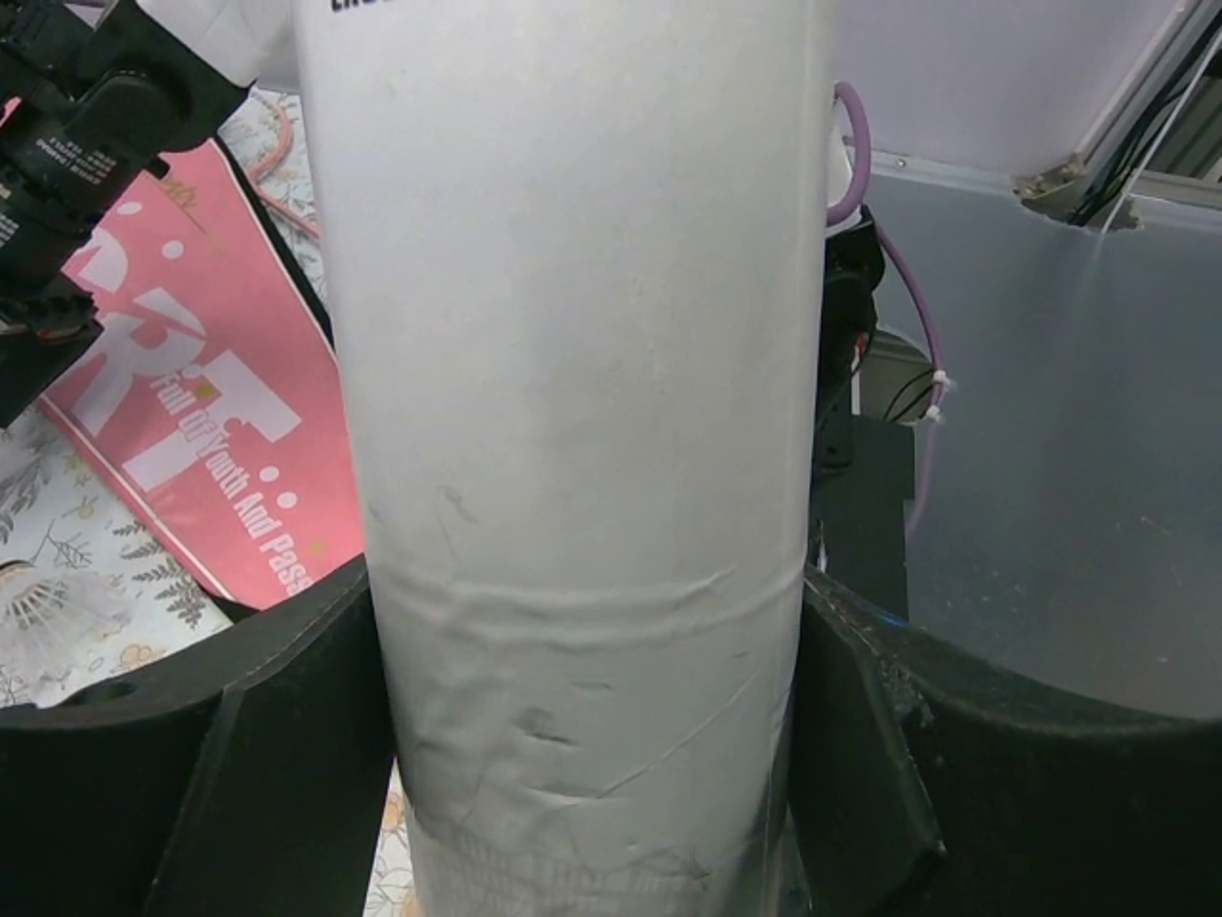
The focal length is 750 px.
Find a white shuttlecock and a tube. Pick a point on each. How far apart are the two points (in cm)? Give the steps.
White shuttlecock: pixel (58, 612), depth ≈ 43.3 cm
Tube: pixel (575, 199), depth ≈ 7.0 cm
Offset in the image plane ≈ 33.2 cm
Depth offset = 43.3 − 7.0 = 36.3 cm
Distance = √(offset in the image plane² + depth offset²) = √(33.2² + 36.3²) = 49.2 cm
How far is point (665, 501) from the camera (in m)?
0.08
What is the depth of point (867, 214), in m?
0.45
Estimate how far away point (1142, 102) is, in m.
0.64
